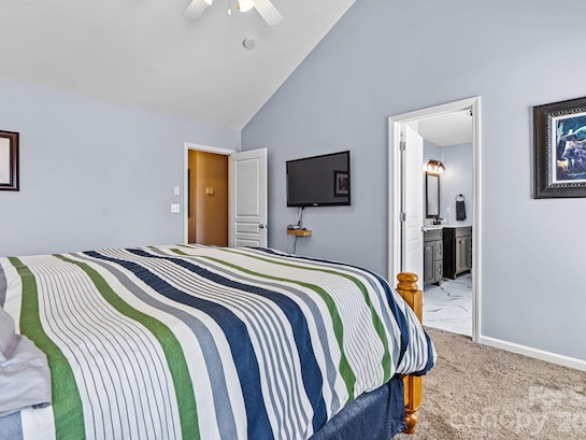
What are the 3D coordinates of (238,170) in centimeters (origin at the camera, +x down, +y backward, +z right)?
(-70, -487, -78)

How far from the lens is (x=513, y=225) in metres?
2.61

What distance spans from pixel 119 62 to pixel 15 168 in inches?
55.7

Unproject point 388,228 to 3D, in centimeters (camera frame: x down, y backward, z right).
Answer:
(9, -339, 95)

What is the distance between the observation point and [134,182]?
4.02 metres

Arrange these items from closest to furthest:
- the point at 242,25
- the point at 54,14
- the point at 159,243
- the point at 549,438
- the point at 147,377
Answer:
the point at 147,377 → the point at 549,438 → the point at 54,14 → the point at 242,25 → the point at 159,243

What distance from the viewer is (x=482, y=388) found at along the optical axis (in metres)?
2.03

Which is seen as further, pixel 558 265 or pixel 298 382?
pixel 558 265

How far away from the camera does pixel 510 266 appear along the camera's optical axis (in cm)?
263

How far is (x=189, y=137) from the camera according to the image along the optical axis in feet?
14.8

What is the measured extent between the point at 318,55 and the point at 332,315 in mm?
3621

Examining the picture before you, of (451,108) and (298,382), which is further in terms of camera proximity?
(451,108)

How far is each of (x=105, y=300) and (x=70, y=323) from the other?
0.65ft

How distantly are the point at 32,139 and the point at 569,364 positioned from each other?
4.91 metres

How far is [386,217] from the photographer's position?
3.43 metres

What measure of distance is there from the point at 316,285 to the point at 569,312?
219cm

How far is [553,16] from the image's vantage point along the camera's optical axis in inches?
95.1

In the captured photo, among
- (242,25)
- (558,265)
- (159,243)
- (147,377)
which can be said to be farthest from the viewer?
(159,243)

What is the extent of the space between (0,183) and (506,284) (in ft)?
14.7

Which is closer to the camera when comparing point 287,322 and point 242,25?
point 287,322

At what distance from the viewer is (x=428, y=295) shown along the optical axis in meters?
4.39

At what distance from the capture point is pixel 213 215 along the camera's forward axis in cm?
588

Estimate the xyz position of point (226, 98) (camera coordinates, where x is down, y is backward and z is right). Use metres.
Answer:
(-1.55, -4.36, -0.85)
